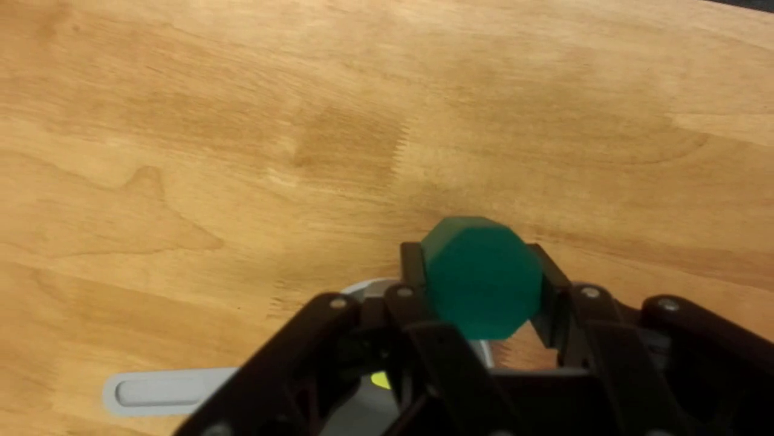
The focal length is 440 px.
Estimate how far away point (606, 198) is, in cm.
24.2
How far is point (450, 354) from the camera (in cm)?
9.2
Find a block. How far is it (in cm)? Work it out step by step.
Pixel: (484, 284)
Edges: (431, 230), (525, 321)
Size in the image = sqrt((525 - 431)**2 + (321 - 230)**2) = 131 px
Physical size ~ 4.5 cm
Depth = focal length * physical size / size in the image = 440 * 4.5 / 131 = 15.1 cm
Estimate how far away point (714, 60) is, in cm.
24.0
